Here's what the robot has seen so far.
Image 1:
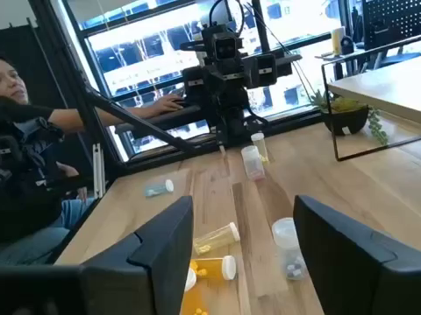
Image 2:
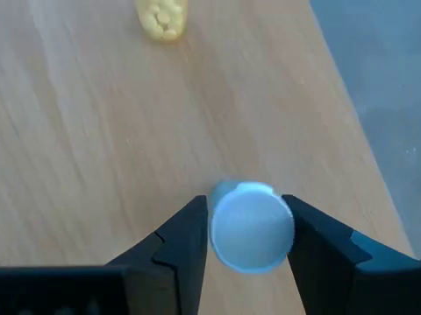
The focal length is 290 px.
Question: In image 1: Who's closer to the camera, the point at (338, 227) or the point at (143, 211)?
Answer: The point at (338, 227).

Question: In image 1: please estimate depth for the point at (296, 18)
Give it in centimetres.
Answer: About 292.3 centimetres.

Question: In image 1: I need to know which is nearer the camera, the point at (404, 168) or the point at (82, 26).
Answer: The point at (404, 168).

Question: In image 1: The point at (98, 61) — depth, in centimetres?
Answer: About 322.2 centimetres.

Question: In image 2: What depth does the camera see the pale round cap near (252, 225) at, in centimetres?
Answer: About 8.6 centimetres.

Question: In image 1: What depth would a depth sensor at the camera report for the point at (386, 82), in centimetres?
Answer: About 37.5 centimetres.

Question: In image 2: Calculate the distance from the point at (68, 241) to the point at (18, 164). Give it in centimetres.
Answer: About 4.2 centimetres.

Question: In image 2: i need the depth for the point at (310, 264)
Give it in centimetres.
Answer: About 7.9 centimetres.

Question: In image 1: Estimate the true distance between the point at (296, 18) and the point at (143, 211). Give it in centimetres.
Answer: About 301.8 centimetres.

